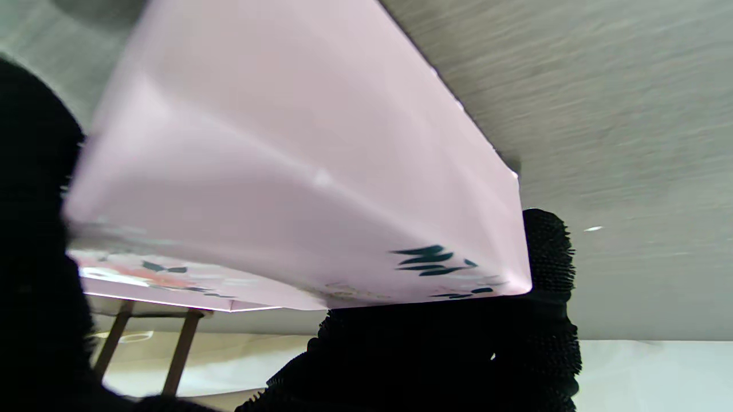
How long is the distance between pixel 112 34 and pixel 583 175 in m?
0.131

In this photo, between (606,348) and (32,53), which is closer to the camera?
(32,53)

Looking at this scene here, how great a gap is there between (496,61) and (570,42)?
0.014 meters

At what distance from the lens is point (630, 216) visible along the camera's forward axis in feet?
0.377

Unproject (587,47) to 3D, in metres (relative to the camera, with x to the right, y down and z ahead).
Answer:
(0.045, -0.034, 0.061)

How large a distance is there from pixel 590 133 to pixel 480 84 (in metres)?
0.035

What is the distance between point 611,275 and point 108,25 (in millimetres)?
235

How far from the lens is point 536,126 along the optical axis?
0.081 meters

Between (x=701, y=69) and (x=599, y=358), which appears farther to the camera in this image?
(x=599, y=358)

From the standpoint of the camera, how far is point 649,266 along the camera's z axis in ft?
0.513

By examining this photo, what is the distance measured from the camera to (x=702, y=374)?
30.9cm

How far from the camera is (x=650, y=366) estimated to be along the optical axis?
32.8 centimetres

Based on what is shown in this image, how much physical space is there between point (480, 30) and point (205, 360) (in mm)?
688

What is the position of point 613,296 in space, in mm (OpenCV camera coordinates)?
(170, 52, 207)

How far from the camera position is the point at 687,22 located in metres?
0.055

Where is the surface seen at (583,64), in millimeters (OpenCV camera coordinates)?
(47, -32, 64)

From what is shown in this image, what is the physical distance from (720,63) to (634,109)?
1.5cm

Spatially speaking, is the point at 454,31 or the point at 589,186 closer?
the point at 454,31

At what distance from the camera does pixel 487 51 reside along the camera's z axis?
0.064m

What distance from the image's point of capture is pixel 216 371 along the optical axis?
573 mm

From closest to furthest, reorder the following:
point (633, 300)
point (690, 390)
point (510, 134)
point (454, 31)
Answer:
1. point (454, 31)
2. point (510, 134)
3. point (633, 300)
4. point (690, 390)

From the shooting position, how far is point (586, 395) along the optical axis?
34.5 centimetres

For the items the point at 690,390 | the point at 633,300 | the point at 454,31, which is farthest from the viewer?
the point at 690,390
